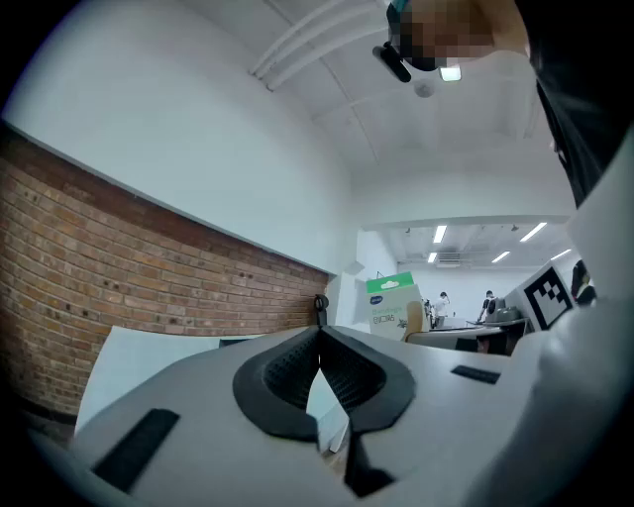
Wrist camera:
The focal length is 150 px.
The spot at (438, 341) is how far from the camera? Around 0.120 meters
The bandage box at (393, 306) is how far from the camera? Around 0.171 meters
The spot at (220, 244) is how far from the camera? Around 0.844 meters
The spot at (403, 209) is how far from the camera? Around 1.656 meters
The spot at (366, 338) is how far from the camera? Around 0.091 meters
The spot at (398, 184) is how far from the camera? Around 1.772 meters
